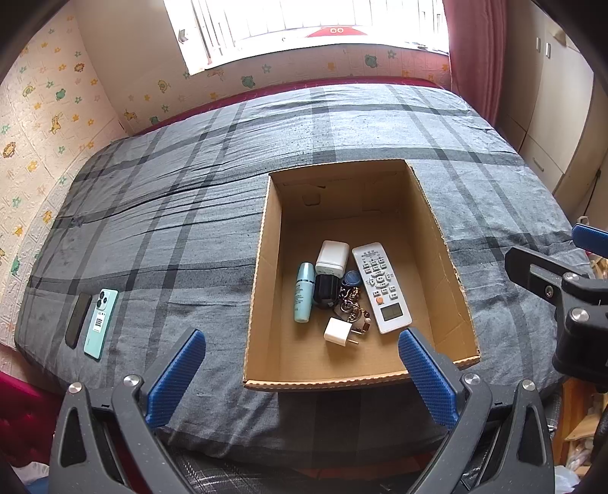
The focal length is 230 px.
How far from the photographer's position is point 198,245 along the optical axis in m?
0.439

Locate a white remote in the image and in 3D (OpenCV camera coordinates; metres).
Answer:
(381, 287), at (0.111, 0.034, 0.306)

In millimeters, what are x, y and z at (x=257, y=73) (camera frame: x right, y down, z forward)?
(-235, -1062, 980)

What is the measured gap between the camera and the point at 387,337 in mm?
288

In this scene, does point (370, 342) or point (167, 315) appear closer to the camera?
point (370, 342)

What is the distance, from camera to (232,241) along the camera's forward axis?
429 mm

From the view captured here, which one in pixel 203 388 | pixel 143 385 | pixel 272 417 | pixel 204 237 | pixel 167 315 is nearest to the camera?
pixel 143 385

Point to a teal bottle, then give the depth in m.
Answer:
(304, 292), 0.320 m

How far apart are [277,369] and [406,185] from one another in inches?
13.01

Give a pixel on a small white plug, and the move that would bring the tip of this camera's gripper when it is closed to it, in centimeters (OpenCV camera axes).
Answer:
(339, 332), offset (5.0, 5.2, 15.0)

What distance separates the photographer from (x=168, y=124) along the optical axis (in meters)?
1.060

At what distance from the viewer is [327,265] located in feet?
1.093

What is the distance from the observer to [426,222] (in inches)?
10.69

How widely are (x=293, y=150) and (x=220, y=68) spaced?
3.248 ft

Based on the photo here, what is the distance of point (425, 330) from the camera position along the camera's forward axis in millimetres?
281

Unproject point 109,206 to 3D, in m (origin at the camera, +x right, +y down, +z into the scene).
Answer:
(-0.691, -0.204, 0.626)

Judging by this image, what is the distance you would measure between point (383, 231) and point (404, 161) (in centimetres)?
12.5

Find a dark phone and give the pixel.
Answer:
[78, 319]

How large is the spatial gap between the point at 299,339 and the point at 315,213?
21.6 cm

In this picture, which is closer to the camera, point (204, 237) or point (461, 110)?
point (204, 237)

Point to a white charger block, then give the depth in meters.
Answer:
(333,258), 0.338 meters

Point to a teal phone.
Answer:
(101, 323)

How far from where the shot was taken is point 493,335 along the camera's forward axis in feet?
0.809
